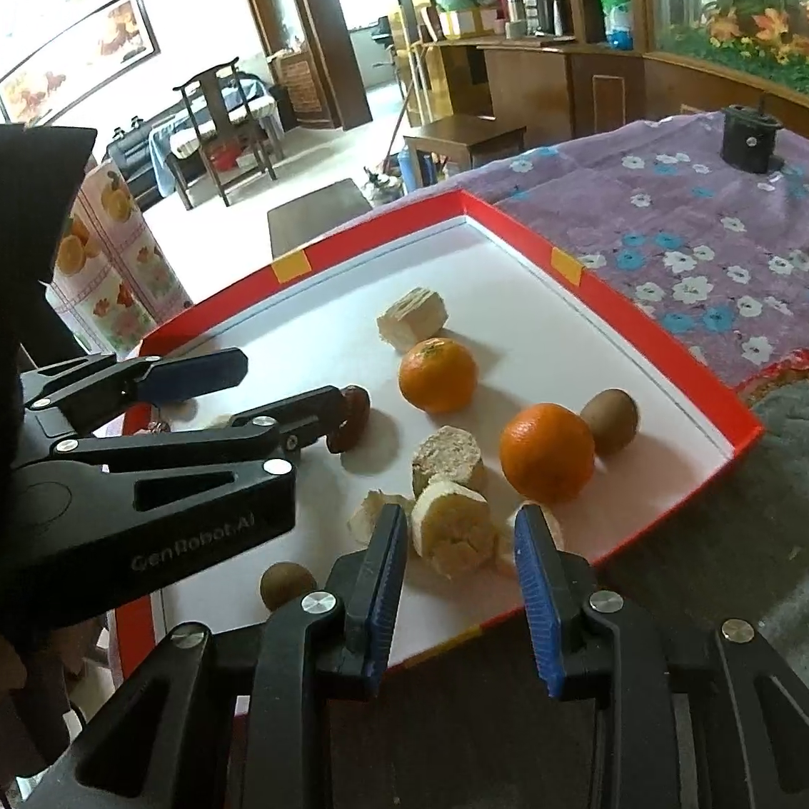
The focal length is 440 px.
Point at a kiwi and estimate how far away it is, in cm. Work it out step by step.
Position in the image: (610, 413)
Endpoints: (601, 392), (624, 447)
Size in the image = √((624 − 601)² + (447 − 392)²) = 60 px
Real size ≈ 2.3 cm
Depth = focal length × real size ÷ size in the image = 440 × 2.3 ÷ 60 = 16.9 cm
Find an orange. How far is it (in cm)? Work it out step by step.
Position in the image: (546, 446)
Endpoints: (513, 419), (582, 487)
Size in the image = √((582 − 513)² + (487 − 419)²) = 97 px
Real size ≈ 3.4 cm
Depth = focal length × real size ÷ size in the image = 440 × 3.4 ÷ 97 = 15.4 cm
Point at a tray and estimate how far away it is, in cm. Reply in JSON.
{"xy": [546, 330], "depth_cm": 22.1}
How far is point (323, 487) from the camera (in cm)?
18.2
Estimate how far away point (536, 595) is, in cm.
8.3
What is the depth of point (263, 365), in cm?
24.3
